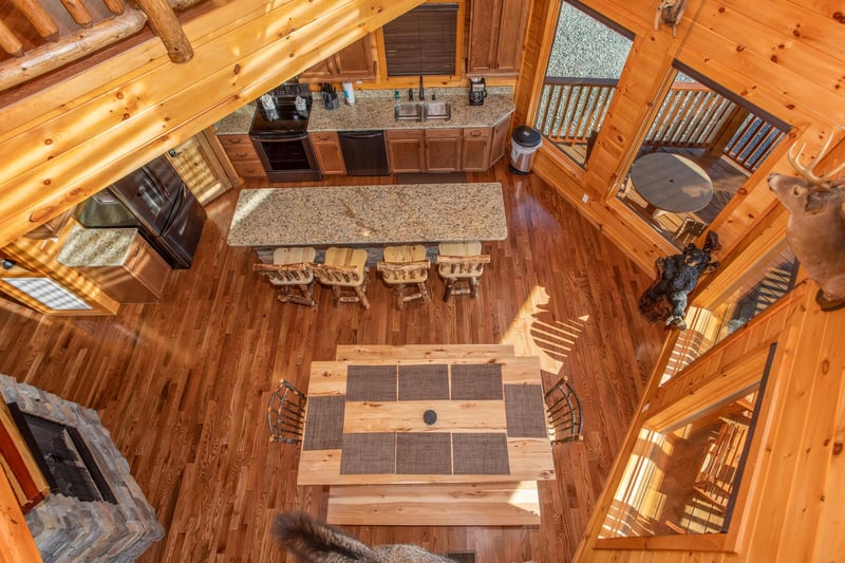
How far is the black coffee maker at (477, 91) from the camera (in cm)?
518.0
